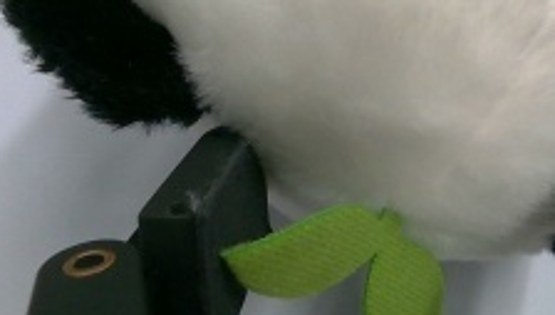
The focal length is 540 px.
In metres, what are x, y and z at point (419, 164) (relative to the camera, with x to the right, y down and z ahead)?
(0.024, 0.001, 0.088)

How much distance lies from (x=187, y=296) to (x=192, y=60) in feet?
0.137

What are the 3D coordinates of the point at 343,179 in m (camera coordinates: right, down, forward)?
(0.011, 0.004, 0.088)

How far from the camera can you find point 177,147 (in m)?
0.160

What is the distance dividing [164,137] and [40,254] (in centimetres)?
4.2

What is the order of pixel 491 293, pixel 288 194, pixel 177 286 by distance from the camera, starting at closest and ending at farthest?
pixel 177 286 → pixel 288 194 → pixel 491 293

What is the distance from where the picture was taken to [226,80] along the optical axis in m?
0.093

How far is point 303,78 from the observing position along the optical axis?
87mm

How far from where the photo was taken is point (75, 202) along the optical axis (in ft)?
0.501

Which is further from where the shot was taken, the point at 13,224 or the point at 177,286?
the point at 13,224

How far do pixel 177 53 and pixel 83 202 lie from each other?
0.233 feet

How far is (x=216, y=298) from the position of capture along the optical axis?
74 millimetres

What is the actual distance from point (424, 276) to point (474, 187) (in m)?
0.017

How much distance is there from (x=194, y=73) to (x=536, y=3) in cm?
5.7

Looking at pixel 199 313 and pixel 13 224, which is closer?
pixel 199 313

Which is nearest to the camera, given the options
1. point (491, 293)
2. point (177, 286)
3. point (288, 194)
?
point (177, 286)

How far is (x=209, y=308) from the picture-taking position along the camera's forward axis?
72mm

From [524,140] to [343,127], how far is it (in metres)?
0.031

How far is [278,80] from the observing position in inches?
3.55

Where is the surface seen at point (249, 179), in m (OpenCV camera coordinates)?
(-0.004, 0.004, 0.091)

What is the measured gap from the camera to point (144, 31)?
98 mm

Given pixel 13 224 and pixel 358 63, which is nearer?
pixel 358 63

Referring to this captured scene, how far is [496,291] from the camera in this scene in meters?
0.148
